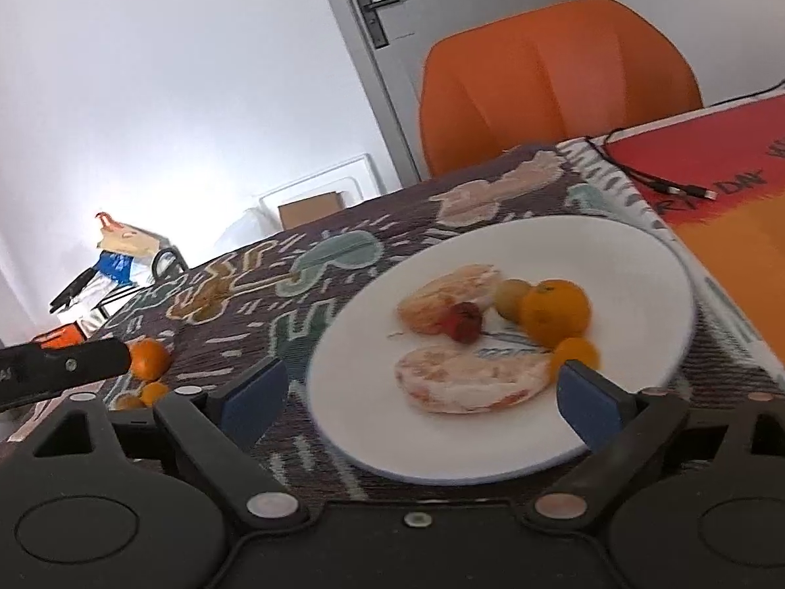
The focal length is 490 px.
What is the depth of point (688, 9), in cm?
96.6
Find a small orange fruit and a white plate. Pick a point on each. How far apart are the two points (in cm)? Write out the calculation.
Small orange fruit: pixel (556, 309), depth: about 24.4 cm
White plate: pixel (636, 285), depth: about 24.4 cm
Offset in the image plane: about 4.7 cm
Depth offset = 24.4 - 24.4 = 0.0 cm
Total distance = sqrt(offset in the image plane^2 + depth offset^2) = sqrt(4.7^2 + 0.0^2) = 4.7 cm
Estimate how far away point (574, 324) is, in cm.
24.2
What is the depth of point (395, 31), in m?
1.602
